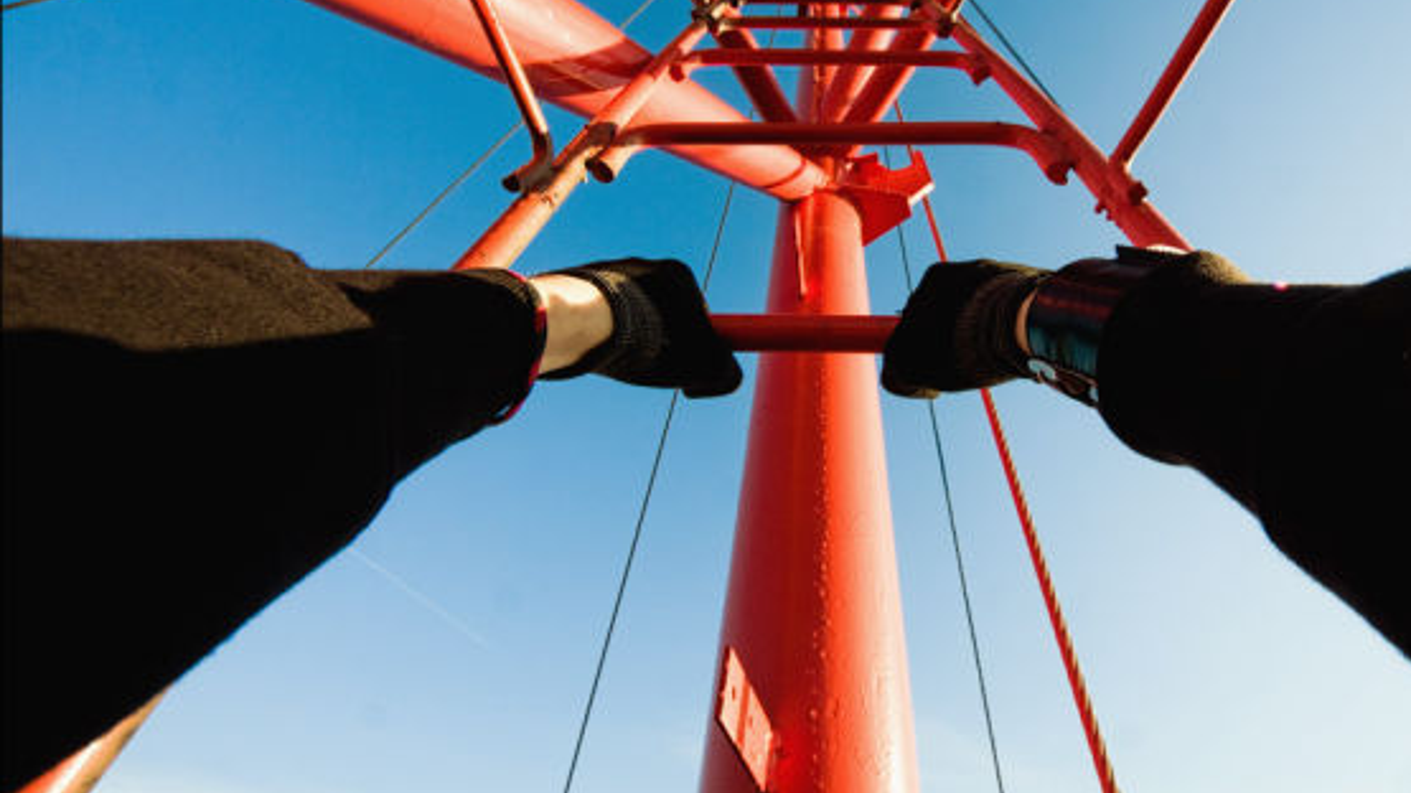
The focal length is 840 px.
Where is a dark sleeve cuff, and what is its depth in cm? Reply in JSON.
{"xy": [1198, 364], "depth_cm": 52.7}
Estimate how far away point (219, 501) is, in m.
0.389
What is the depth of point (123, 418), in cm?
37.2
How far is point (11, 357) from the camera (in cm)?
35.4
